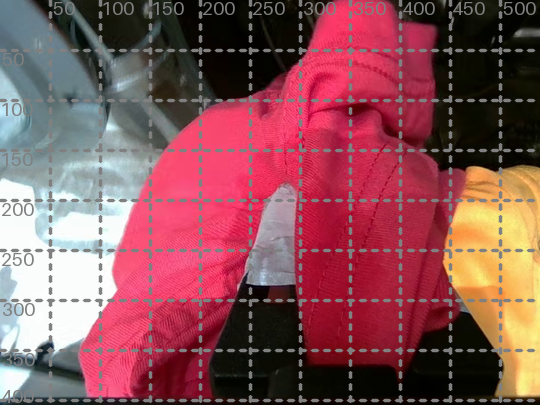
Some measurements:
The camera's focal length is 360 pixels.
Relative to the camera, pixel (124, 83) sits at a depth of 38.2 cm.
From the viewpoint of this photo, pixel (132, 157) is 90.5 cm away.
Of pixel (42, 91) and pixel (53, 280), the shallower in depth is pixel (42, 91).
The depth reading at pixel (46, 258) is 84.8 cm.
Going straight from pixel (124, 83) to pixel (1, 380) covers 74.3 cm.
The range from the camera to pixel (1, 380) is 78.3 cm.
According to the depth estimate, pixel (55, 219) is 87.3 cm from the camera.
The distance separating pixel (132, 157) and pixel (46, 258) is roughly 29.3 cm.
